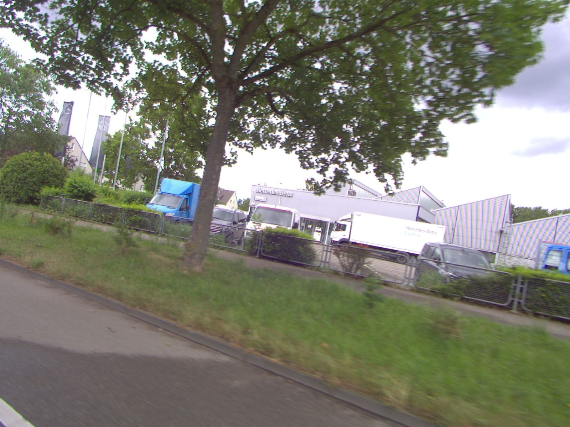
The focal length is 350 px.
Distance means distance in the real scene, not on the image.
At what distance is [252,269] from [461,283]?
213 inches

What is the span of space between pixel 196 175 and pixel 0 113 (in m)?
17.6

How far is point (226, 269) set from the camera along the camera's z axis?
8103 millimetres

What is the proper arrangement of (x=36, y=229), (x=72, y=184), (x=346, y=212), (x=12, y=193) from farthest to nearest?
(x=346, y=212) > (x=12, y=193) > (x=72, y=184) > (x=36, y=229)

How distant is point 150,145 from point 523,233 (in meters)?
38.2

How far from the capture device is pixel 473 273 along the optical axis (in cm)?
908

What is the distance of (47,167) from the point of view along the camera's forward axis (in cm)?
2040

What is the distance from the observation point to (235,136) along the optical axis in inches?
387

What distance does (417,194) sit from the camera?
4407 centimetres

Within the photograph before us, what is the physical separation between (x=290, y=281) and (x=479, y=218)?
3916 centimetres

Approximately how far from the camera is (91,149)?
29.2 metres

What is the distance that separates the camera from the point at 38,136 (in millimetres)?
12222

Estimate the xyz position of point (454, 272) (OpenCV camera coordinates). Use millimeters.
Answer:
(4367, 1483, 9253)

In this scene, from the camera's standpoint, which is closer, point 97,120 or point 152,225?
point 152,225

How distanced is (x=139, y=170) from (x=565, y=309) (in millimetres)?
25161

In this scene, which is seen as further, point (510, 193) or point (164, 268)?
point (510, 193)

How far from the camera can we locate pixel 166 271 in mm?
6907

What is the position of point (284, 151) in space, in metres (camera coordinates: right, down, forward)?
(-0.03, -1.77, 10.55)

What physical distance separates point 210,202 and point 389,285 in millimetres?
5845

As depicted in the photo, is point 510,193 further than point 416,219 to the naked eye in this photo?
Yes

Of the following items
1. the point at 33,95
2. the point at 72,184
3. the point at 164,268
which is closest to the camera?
the point at 164,268

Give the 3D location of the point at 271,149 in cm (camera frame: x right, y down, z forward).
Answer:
(-43, -190, 1083)

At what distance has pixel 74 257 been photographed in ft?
23.3
